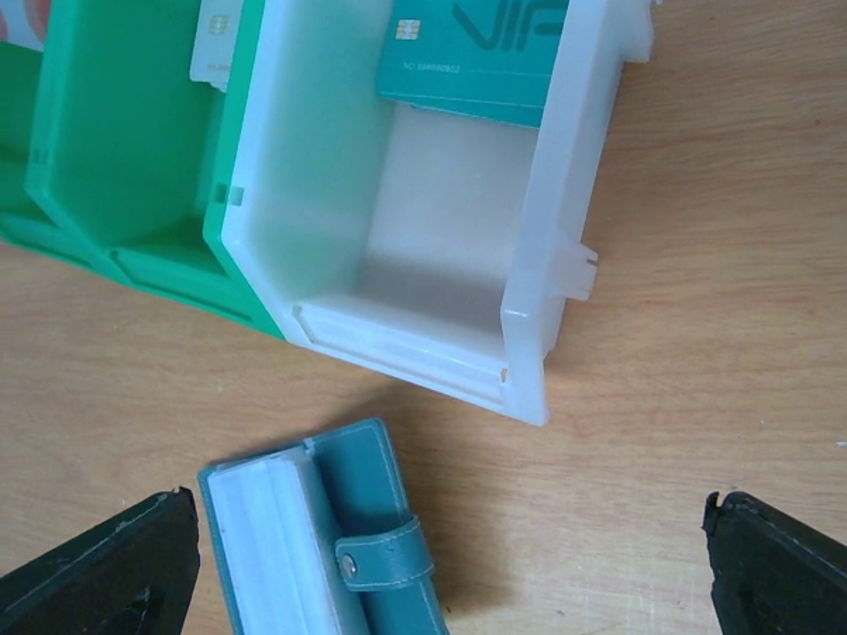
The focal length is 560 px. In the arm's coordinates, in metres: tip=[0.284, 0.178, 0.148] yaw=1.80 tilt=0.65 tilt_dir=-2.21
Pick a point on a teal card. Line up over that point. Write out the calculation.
Teal card: pixel (471, 54)
Where the gripper would land: (605, 420)
Error right in the image: about -0.045 m
Error up in the image: about 0.145 m
Image right, in the arm's axes = (cos(yaw), sin(yaw)) = (cos(1.80), sin(1.80)) = (-0.227, 0.974)
Image up, in the arm's axes = (-sin(yaw), cos(yaw)) = (-0.974, -0.227)
Move = error right * image right + error up * image up = -0.045 * (-0.227, 0.974) + 0.145 * (-0.974, -0.227) = (-0.131, -0.077) m
New position = tip + move = (0.284, 0.178) + (-0.131, -0.077) = (0.153, 0.101) m
Distance to move = sqrt((-0.131)^2 + (-0.077)^2) = 0.152 m
Lined up already (within 0.02 m)? 0.152 >= 0.02, so no
